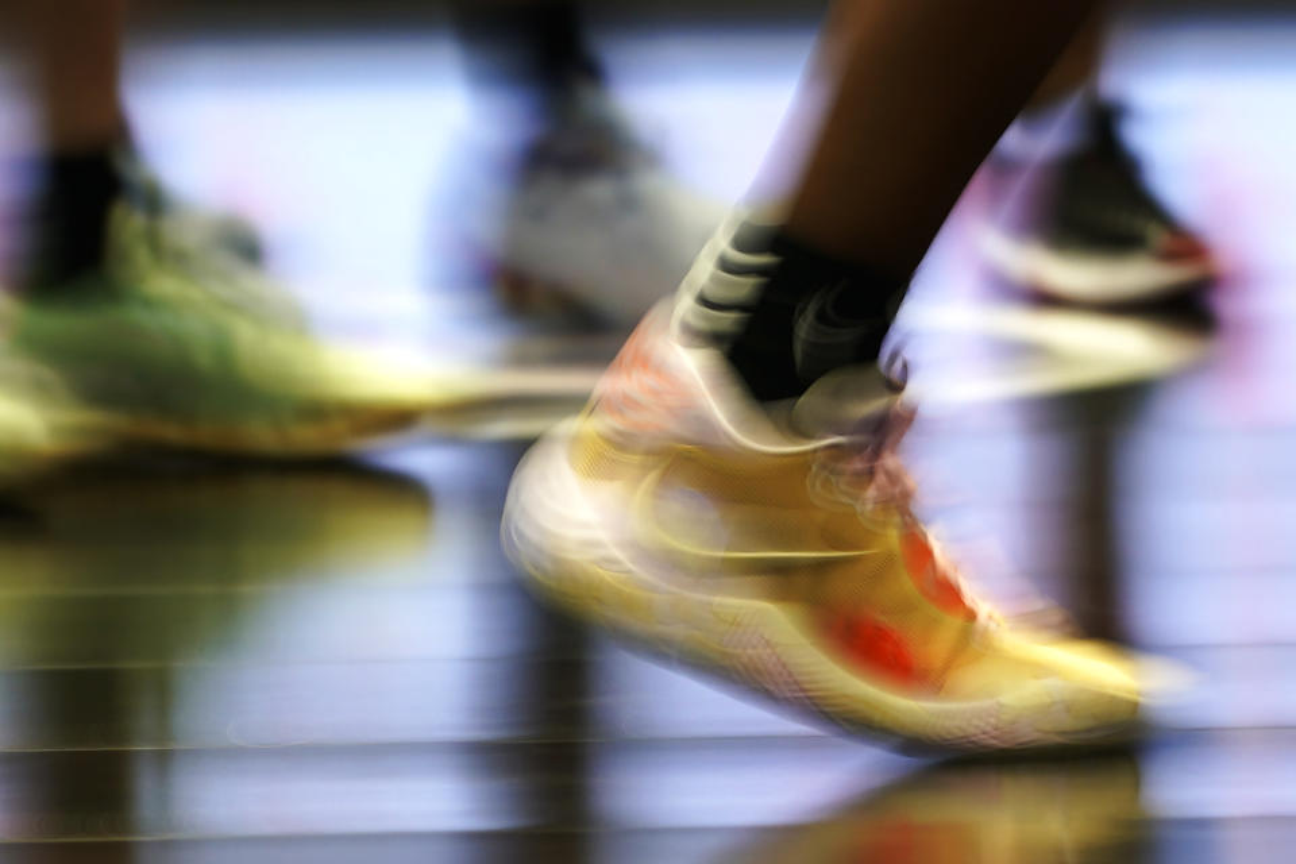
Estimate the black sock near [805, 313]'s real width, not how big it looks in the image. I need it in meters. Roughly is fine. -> 0.10
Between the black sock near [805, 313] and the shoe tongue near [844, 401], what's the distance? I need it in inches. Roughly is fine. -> 2
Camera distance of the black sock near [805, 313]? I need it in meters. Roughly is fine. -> 1.38
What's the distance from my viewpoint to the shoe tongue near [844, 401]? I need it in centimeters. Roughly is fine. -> 140
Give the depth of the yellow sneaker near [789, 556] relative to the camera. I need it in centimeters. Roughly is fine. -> 140
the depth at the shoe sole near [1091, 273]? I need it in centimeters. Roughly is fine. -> 279
